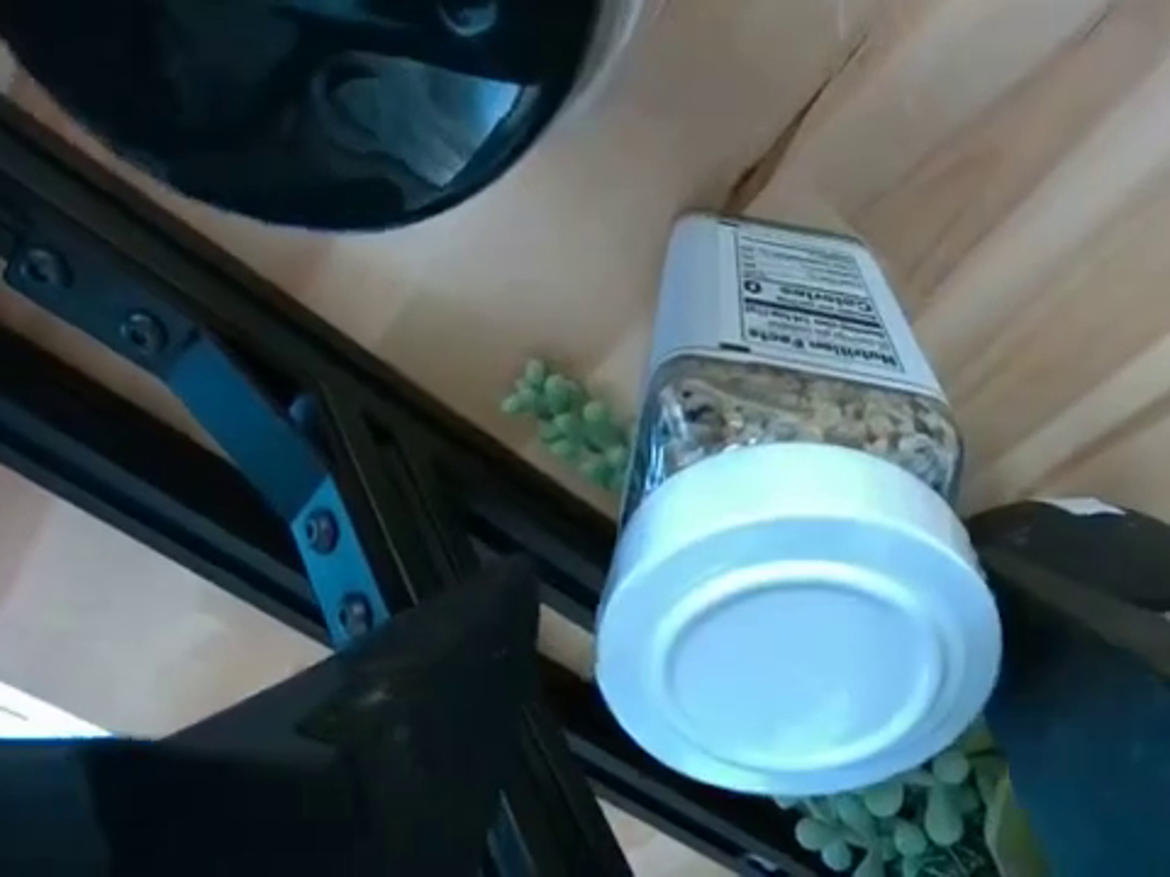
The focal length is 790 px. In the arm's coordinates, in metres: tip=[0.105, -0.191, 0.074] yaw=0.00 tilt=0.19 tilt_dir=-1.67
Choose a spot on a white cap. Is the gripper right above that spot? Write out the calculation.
White cap: at (795, 668)
Going straight down, the gripper lands at: (736, 583)
Error right in the picture ≈ 0.006 m
Error up in the picture ≈ 0.006 m, ignoring height (the point only appears below the landing spot because of the viewpoint)
Picture right, in the arm's axes = (cos(yaw), sin(yaw)) = (cos(0.00), sin(0.00)) = (1.000, 0.000)
Picture up, in the arm's axes = (-sin(yaw), cos(yaw)) = (0.000, 1.000)
Move = error right × picture right + error up × picture up = 0.006 × (1.000, 0.000) + 0.006 × (0.000, 1.000) = (0.006, 0.006) m
Target = tip + move = (0.105, -0.191) + (0.006, 0.006) = (0.111, -0.185) m
Distance to move = √(0.006² + 0.006²) = 0.008 m
Lined up (within 0.02 m)? 0.008 < 0.02, so yes
